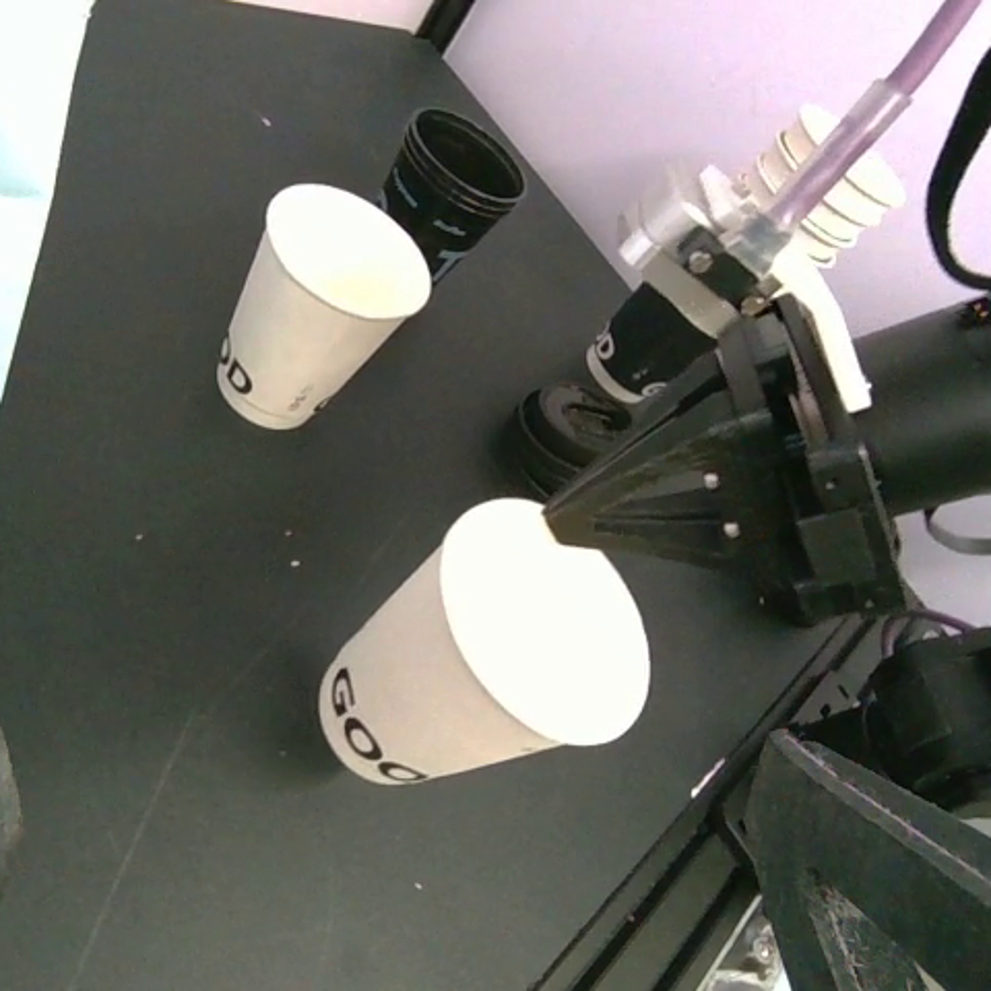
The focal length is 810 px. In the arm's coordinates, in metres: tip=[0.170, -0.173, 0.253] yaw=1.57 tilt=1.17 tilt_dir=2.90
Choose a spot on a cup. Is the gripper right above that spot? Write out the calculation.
Cup: pixel (508, 649)
Going straight down, the gripper lands: below the picture
Gap right in the picture ≈ 0.096 m
Gap up in the picture ≈ 0.086 m
Picture right, in the arm's axes = (cos(yaw), sin(yaw)) = (cos(1.57), sin(1.57)) = (0.001, 1.000)
Picture up, in the arm's axes = (-sin(yaw), cos(yaw)) = (-1.000, 0.001)
Move = gap right · picture right + gap up · picture up = 0.096 · (0.001, 1.000) + 0.086 · (-1.000, 0.001) = (-0.086, 0.096) m
New position = tip + move = (0.170, -0.173) + (-0.086, 0.096) = (0.084, -0.077) m
Length of the move = √((-0.086)² + 0.096²) = 0.129 m
Lined up (within 0.02 m)? 0.129 ≥ 0.02, so no
